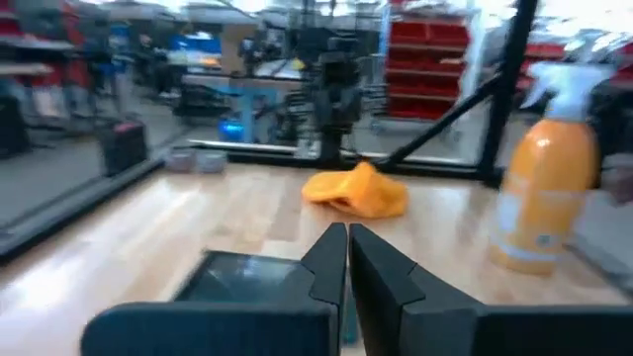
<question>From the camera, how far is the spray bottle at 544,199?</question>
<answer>I'd say 15.2 in.</answer>
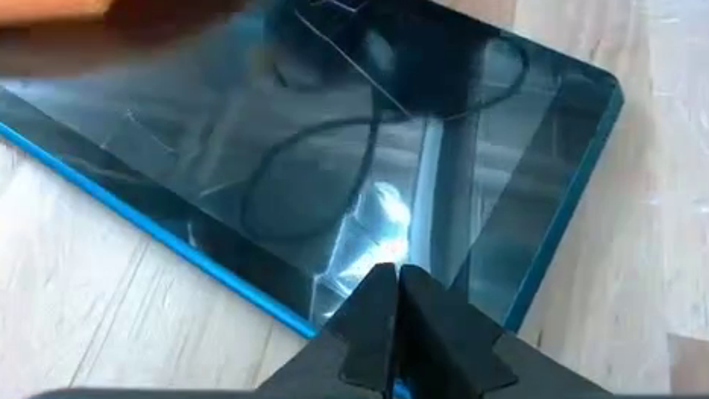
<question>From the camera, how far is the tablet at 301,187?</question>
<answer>I'd say 4.8 in.</answer>
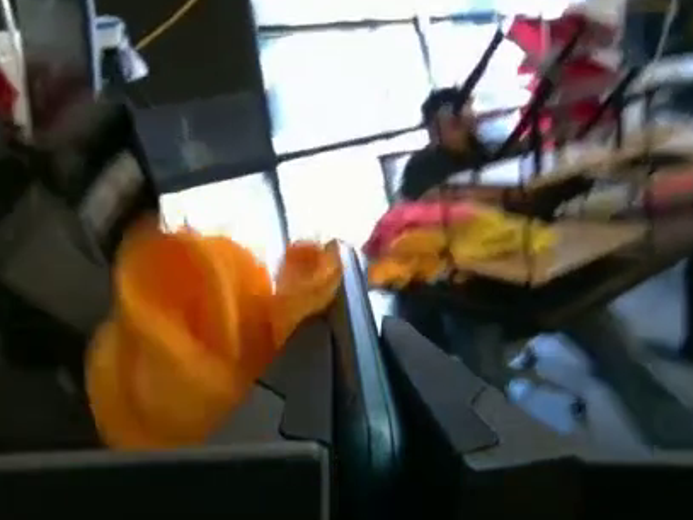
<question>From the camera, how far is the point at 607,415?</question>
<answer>I'd say 79.5 in.</answer>
